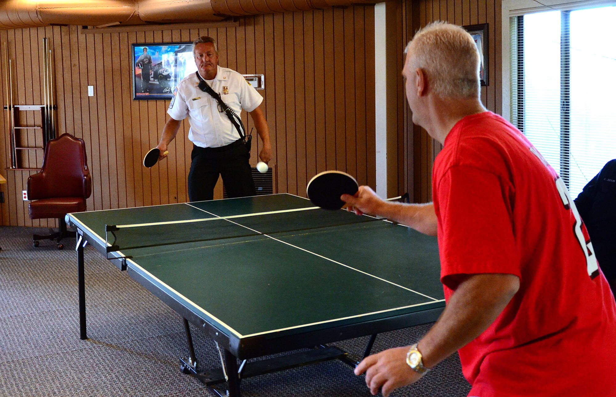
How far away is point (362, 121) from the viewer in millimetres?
6418

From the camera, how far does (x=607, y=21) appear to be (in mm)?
4555

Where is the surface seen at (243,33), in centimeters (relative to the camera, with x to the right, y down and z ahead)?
(-70, -181, 667)

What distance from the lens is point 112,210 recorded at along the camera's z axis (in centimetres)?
382

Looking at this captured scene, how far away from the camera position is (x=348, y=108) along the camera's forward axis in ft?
21.2

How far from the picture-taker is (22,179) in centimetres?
751

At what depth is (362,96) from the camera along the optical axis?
6379mm

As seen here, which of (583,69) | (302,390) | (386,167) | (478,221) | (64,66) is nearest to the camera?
(478,221)

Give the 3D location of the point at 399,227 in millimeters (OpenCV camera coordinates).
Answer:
(468, 150, 3113)

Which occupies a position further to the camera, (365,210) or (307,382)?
(307,382)

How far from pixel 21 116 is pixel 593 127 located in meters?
6.30

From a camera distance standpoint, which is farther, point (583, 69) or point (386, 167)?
point (386, 167)

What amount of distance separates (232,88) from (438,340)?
4148mm

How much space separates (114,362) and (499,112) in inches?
149

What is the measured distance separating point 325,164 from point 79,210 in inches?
102

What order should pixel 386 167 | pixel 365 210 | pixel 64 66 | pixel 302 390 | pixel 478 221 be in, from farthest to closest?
1. pixel 64 66
2. pixel 386 167
3. pixel 302 390
4. pixel 365 210
5. pixel 478 221

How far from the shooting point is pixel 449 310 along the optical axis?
3.67 ft

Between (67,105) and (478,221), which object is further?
(67,105)

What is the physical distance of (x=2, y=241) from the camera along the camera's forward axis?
263 inches

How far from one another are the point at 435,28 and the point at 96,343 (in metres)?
3.06

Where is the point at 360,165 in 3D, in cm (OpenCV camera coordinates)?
(56, -36, 650)

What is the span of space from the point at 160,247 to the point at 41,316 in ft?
6.12

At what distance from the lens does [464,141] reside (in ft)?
3.74
